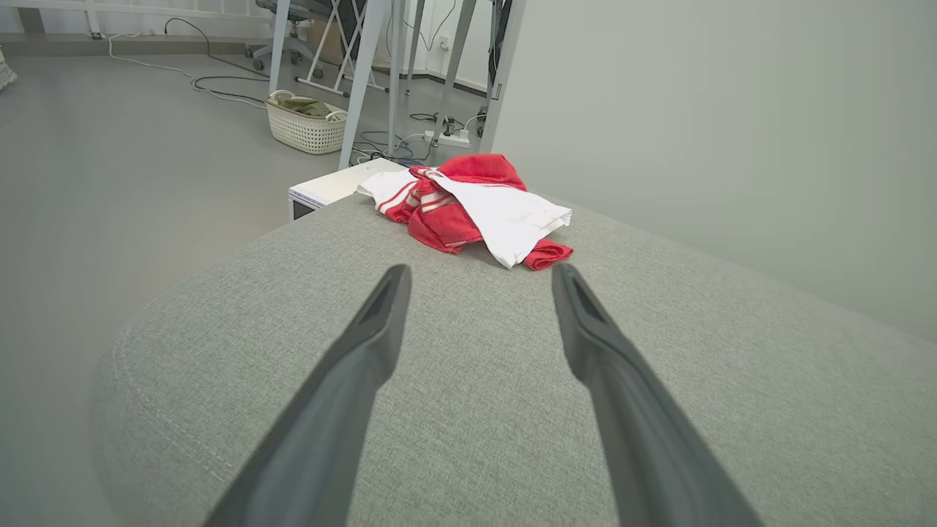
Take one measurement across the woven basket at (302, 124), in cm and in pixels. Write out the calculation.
Actual size ≈ 22.2 cm
Edges: (295, 149), (310, 97)
Apparent size = √((310 − 295)² + (149 − 97)²) = 54 px
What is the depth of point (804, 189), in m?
0.580
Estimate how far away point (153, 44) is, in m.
2.093
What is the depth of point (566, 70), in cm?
68.7
